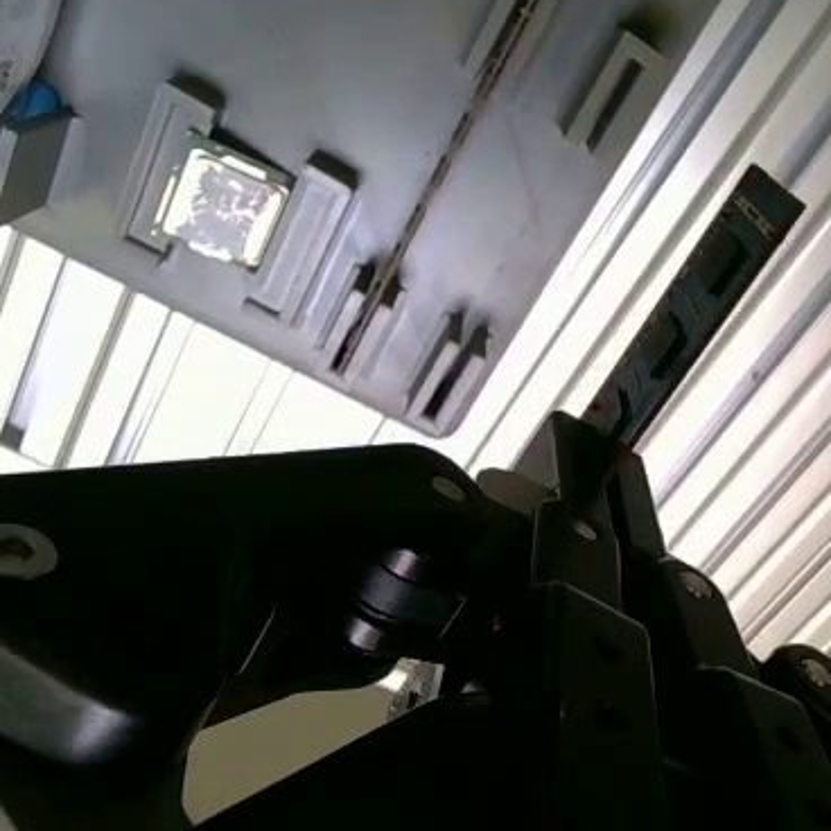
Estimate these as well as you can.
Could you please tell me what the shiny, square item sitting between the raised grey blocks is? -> It looks like a computer processor chip.
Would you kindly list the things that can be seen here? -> A black gripper, a dark memory stick, a grey panel with slots, a shiny square chip, a thin strip standing in a slot, and a pale ridged surface.
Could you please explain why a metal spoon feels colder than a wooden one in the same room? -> Metal conducts heat away from your hand faster than wood does.
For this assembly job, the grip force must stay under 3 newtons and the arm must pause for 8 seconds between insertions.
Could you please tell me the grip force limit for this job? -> Under 3 newtons
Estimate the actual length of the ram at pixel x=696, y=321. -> About 4.8 centimeters, I think.
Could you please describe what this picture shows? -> A black robotic gripper holds a dark circuit stick over a bright ridged surface, next to a grey panel with raised slots and a shiny square chip.
